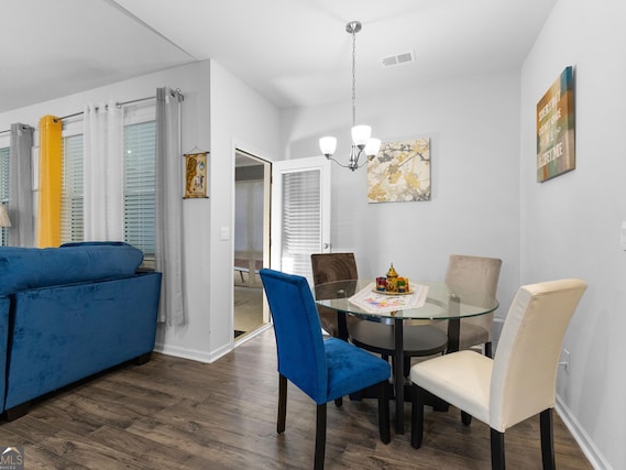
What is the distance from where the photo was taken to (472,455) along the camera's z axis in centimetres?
167

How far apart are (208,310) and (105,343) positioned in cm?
81

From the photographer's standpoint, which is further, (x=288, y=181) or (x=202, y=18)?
(x=288, y=181)

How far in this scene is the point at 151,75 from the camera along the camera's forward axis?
3.08m

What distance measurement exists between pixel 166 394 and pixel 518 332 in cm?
225

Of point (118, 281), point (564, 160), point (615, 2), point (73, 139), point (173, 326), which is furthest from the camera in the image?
point (73, 139)

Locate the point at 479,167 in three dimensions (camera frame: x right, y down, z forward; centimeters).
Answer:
(169, -68, 322)

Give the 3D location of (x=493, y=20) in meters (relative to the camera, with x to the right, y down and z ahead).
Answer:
(1.35, -1.61, 2.38)

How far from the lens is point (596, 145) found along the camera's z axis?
169cm

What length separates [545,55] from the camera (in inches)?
95.9

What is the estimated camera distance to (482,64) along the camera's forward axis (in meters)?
3.01

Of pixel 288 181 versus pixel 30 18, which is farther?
pixel 288 181

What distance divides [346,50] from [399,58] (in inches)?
20.7

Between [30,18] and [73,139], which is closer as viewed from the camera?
[30,18]

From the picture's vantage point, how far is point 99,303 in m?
2.32

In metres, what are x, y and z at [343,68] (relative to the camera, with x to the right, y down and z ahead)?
(0.30, -1.62, 3.06)

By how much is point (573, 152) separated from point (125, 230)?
378cm

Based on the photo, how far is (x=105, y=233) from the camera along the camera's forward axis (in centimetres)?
312

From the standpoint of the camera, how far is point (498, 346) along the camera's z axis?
4.17 feet

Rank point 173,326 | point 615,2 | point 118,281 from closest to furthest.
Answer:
point 615,2 → point 118,281 → point 173,326

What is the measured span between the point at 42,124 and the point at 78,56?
119 cm

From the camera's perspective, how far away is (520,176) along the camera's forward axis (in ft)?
10.1

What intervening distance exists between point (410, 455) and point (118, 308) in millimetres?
2295
